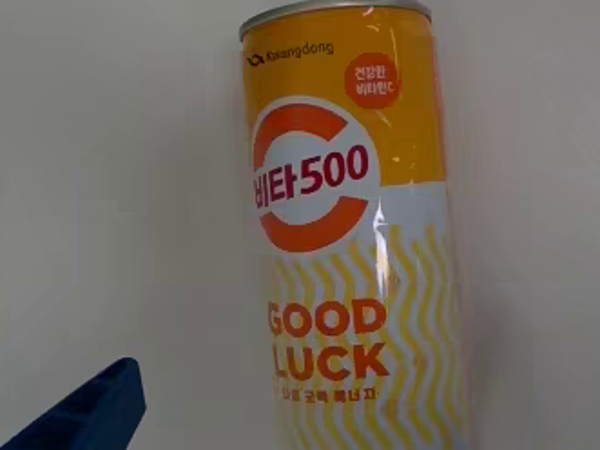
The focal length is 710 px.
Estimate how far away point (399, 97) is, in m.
0.17
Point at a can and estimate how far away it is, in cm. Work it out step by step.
Location: (358, 276)
Opposite edges: (268, 291), (456, 272)
Size in the image = √((456 − 268)² + (291 − 272)²) = 189 px
Physical size ≈ 4.6 cm
Depth = focal length × physical size / size in the image = 710 × 4.6 / 189 = 17.3 cm
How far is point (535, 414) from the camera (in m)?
0.20
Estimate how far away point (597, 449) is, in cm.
20.1
